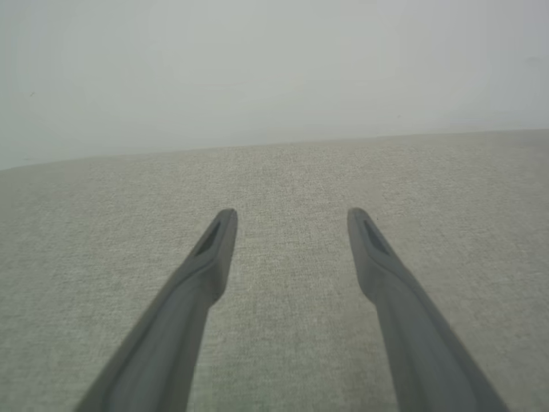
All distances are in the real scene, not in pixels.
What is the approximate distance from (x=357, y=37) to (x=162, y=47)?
0.299m

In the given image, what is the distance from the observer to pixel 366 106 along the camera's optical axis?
48.2 cm

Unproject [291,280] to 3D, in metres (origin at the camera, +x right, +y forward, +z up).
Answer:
(0.011, 0.168, -0.044)

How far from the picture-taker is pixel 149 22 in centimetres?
40.4

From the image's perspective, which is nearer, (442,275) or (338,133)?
(442,275)

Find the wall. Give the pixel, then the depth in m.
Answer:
[281,68], 0.442 m

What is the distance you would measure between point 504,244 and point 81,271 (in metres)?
0.279

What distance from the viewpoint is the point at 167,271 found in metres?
0.182

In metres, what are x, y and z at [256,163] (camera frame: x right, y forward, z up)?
(-0.019, 0.300, 0.045)

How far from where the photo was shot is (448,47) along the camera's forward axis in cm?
42.4

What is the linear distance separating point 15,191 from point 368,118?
1.630 feet

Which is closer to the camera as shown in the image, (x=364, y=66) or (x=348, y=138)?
(x=364, y=66)

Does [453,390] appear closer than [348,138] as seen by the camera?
Yes

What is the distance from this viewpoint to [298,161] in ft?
0.971

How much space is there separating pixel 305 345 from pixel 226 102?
0.425m

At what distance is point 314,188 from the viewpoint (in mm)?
244

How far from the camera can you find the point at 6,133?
0.498 meters

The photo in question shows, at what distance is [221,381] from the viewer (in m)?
0.129
